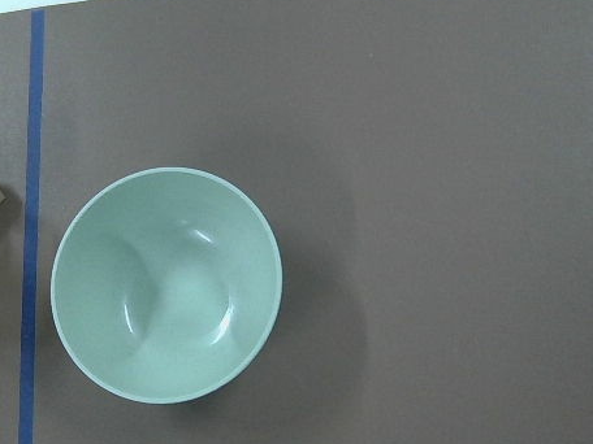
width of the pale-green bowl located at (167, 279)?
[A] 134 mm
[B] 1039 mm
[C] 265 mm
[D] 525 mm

A

